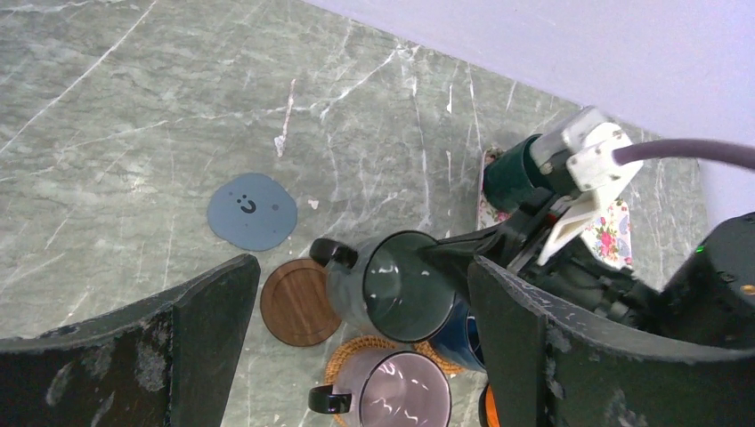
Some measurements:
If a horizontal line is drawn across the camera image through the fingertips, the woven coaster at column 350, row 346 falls below it.
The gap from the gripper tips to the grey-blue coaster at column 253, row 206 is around 0.288 metres.
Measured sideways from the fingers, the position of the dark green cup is 0.172 metres right.
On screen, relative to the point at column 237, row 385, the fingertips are higher.
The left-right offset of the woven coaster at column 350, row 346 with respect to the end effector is 0.023 metres left.
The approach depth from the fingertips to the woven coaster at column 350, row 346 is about 0.070 metres.
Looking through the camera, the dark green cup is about 0.477 metres away.
